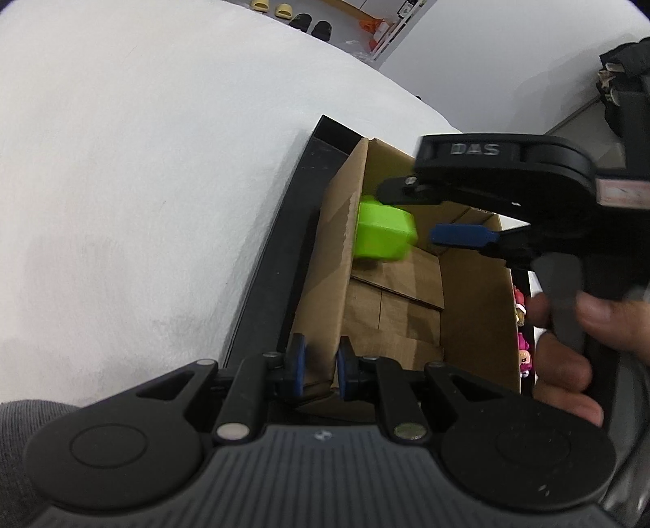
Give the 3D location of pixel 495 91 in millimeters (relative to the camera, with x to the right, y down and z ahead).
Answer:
(841, -878, 1105)

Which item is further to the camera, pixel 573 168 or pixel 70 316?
pixel 70 316

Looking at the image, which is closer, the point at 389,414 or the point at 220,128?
the point at 389,414

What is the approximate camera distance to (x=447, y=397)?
7.2 centimetres

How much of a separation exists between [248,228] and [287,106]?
192 mm

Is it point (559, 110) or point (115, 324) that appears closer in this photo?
point (115, 324)

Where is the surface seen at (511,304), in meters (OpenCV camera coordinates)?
(0.149, 0.025, 0.206)

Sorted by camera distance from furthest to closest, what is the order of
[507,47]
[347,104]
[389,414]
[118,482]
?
[507,47] → [347,104] → [389,414] → [118,482]

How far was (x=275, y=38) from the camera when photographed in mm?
403

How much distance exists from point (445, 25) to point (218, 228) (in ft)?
4.555

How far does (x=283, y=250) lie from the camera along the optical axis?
0.862ft

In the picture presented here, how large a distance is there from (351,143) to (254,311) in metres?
0.235

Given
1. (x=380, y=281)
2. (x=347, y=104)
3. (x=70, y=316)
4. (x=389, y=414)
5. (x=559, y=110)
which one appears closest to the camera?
(x=389, y=414)

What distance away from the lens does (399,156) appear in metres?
0.229

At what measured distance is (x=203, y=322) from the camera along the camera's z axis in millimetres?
211

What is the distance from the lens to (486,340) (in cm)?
21.7

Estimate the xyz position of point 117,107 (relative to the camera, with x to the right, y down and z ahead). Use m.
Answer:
(-0.217, -0.175, 0.234)

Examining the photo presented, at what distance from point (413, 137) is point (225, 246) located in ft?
1.230

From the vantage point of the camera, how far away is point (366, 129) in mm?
401

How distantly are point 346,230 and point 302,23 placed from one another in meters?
1.728

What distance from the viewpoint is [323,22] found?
1290 millimetres

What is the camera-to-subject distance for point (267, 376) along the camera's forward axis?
0.320 feet

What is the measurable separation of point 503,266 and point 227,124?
0.995 feet
